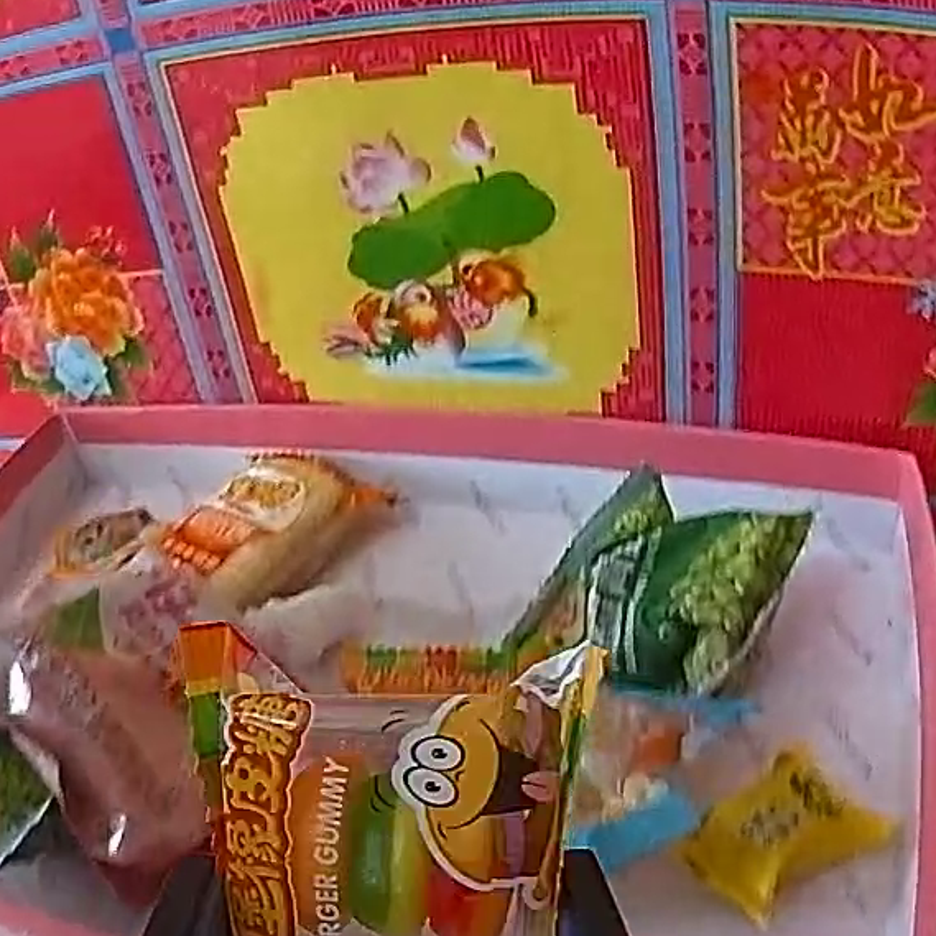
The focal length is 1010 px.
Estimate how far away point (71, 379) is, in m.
0.33
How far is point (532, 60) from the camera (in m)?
0.21
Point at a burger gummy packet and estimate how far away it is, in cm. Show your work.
Position in the image: (384, 833)
Edges: (213, 832), (561, 852)
Span in pixels = sqrt((561 - 213)^2 + (852 - 832)^2) = 349 px
Physical span ≈ 3.8 cm
Distance = focal length * physical span / span in pixels = 1010 * 3.8 / 349 = 11.0 cm
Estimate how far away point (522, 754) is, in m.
0.10
